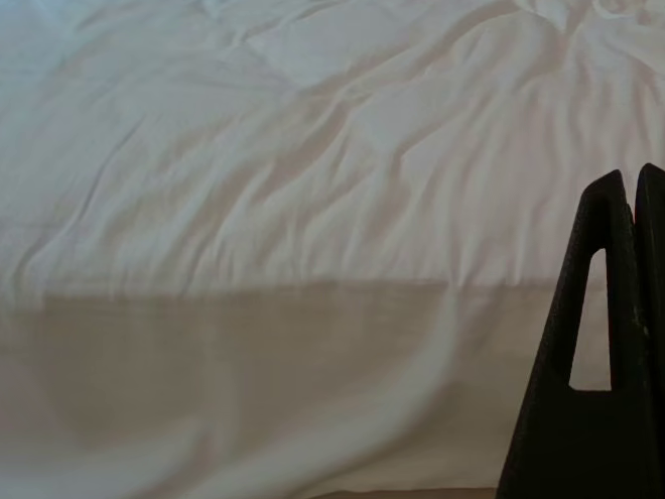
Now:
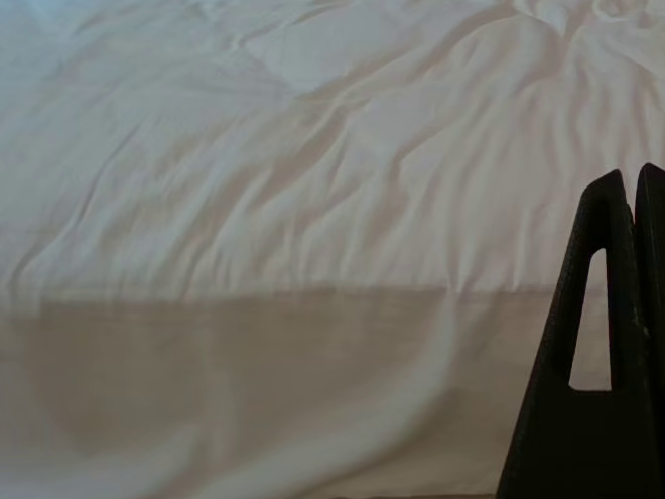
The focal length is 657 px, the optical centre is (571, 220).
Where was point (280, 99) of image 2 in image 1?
[282, 94]
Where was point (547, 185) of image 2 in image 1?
[548, 180]
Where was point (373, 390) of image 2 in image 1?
[374, 384]
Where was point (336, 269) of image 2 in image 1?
[337, 263]
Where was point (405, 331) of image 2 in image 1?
[407, 324]
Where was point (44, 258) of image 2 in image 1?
[48, 252]
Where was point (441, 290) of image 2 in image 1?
[443, 284]
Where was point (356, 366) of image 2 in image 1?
[357, 360]
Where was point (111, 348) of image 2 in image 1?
[114, 342]
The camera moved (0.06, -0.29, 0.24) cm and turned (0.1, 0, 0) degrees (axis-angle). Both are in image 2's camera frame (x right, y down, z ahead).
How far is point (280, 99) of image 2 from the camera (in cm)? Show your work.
In image 1: (282, 94)
Lens distortion: small
With the camera's turn undone = (282, 94) rotated by (-0.1, 0, 0) degrees = (282, 95)
Parallax in y = 95 − 99 = -4 px, too small to triangulate
Depth ≈ 45.8 cm
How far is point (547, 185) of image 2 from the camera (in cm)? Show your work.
In image 1: (548, 180)
Lens distortion: small
With the camera's turn undone = (548, 180) rotated by (-0.1, 0, 0) degrees = (548, 181)
Parallax in y = 181 − 185 = -4 px, too small to triangulate
Depth ≈ 41.2 cm
